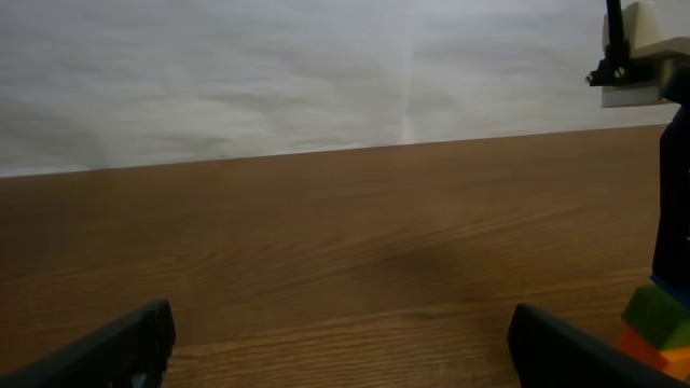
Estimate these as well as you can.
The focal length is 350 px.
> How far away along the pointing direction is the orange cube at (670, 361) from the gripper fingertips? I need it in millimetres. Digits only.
77
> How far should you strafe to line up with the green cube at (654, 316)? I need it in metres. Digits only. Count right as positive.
+0.190
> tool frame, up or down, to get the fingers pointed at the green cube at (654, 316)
down
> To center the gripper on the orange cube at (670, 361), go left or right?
right
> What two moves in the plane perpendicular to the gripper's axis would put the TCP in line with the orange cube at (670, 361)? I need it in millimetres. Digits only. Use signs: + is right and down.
[+196, +107]
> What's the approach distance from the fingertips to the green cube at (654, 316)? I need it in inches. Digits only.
3.6
